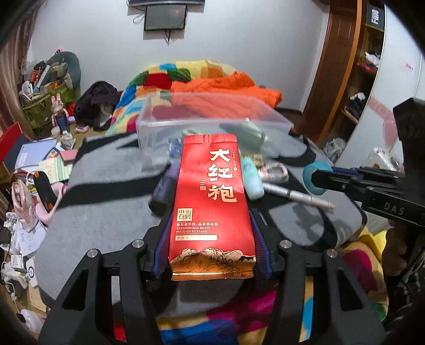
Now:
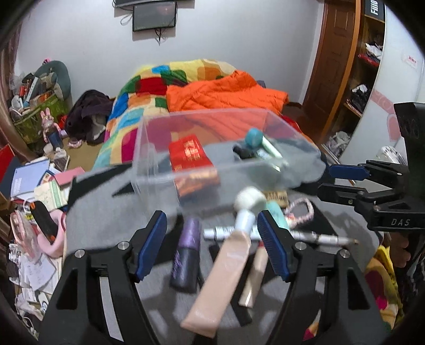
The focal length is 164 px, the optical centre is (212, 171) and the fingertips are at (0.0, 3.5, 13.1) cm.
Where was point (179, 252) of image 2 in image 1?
[163, 179]
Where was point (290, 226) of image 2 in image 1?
[261, 178]
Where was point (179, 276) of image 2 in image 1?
[159, 193]
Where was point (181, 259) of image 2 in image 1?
[163, 183]
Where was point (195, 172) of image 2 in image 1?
[188, 127]
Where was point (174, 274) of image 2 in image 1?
[154, 193]
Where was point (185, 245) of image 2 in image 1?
[168, 175]
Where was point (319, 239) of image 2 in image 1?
[291, 194]
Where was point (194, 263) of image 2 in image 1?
[172, 189]
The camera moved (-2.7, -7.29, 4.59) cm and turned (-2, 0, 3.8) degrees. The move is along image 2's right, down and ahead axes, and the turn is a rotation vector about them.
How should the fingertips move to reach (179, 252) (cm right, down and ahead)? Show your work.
Same point in image 1: (163, 179)
Lens distortion: too large to triangulate
Depth ≈ 14.5 cm
Right of the camera ≈ -3.3 cm
Down from the camera ≈ 8.0 cm
Offset = (right, down, depth) - fingertips = (-3.3, 8.0, 14.5) - (0.0, 3.5, 13.1) = (-3.3, 4.5, 1.4) cm
Between the fingers? no
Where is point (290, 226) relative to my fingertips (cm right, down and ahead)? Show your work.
Same point in image 1: (261, 178)
Lens distortion: too large to triangulate
Depth ≈ 18.1 cm
Right of the camera ≈ 9.8 cm
Down from the camera ≈ 7.0 cm
Offset = (right, down, depth) - fingertips = (9.8, 7.0, 18.1) - (0.0, 3.5, 13.1) = (9.8, 3.5, 5.0) cm
Between the fingers? no
